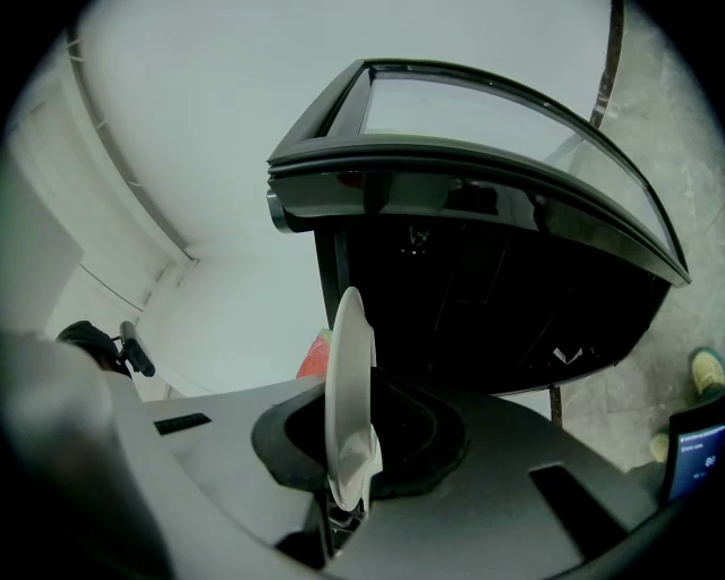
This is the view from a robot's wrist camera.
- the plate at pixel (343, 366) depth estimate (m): 0.087
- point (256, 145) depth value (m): 0.549
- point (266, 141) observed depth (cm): 53.8
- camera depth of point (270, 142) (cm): 54.5
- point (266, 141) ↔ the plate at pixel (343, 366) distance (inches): 35.4
